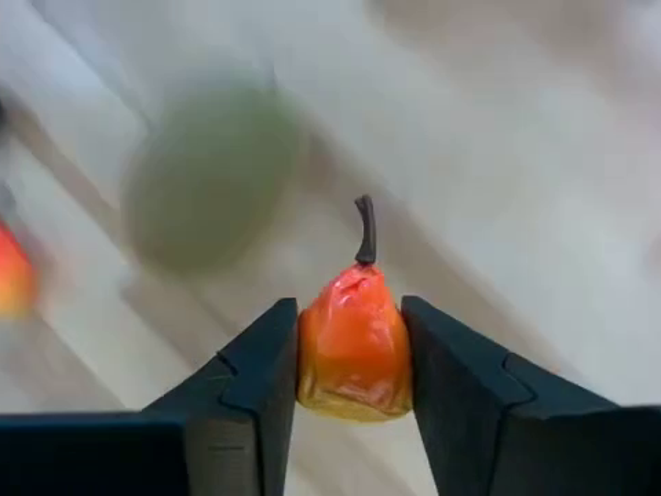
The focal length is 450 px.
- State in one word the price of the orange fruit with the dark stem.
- I can't tell that from a photo.
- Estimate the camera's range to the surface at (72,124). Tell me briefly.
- About 17.7 cm.
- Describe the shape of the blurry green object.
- It is a rounded oval.
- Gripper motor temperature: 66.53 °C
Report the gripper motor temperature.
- 66.53 °C
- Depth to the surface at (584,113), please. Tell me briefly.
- Maybe 16.2 cm.
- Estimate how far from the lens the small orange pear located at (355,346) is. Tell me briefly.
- 9.1 cm from the camera.
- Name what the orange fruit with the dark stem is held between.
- The two gripper fingers
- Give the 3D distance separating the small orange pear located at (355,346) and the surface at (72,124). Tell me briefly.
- Roughly 15.6 cm.
